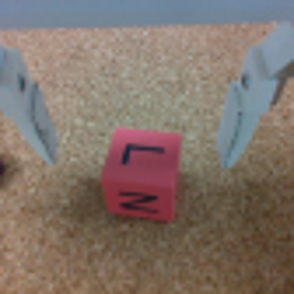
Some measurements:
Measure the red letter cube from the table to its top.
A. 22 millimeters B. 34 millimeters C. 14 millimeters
B.
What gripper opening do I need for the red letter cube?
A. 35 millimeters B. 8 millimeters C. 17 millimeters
A.
